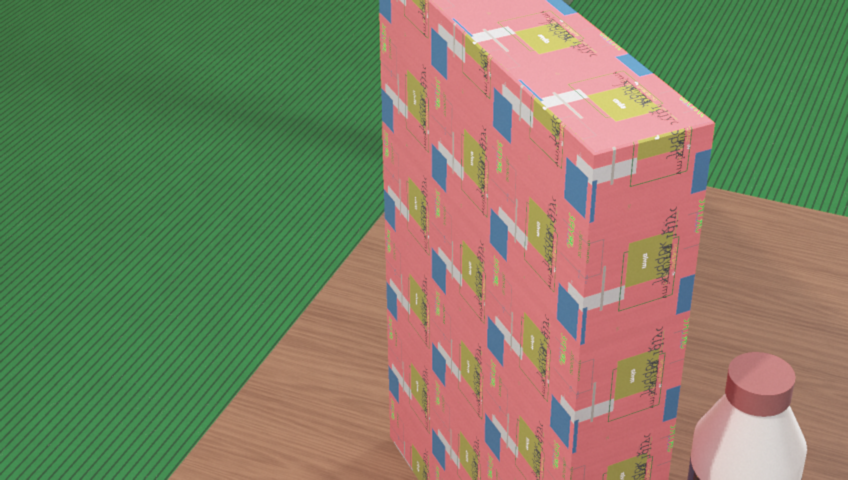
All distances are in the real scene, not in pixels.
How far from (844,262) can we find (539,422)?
417mm

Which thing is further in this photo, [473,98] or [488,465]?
[488,465]

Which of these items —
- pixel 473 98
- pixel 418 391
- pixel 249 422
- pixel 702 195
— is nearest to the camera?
pixel 702 195

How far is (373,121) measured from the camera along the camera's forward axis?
2768 mm

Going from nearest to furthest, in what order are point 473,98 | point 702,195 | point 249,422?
point 702,195 → point 473,98 → point 249,422

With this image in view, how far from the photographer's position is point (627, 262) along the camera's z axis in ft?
1.79

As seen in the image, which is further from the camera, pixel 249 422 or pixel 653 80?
pixel 249 422

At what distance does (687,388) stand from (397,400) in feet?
0.60

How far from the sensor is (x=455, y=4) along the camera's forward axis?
60.5cm

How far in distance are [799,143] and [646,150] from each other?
2.27 m

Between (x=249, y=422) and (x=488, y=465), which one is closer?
(x=488, y=465)

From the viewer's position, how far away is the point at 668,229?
54.6cm

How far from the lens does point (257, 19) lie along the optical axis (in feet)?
10.25

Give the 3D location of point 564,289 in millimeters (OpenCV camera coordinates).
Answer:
(55, 19, 559)

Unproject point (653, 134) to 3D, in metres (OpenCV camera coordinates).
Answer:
(0.083, -0.038, 0.518)

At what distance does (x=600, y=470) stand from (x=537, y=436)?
3.2cm

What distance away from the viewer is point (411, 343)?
2.441ft

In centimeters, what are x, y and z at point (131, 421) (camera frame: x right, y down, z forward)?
(-42.3, 26.3, 207.9)

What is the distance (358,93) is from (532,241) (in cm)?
230.8

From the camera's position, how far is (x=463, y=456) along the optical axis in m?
0.71

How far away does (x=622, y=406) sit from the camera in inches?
23.24

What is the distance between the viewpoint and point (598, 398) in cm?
58.1

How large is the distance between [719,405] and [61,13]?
2.71m
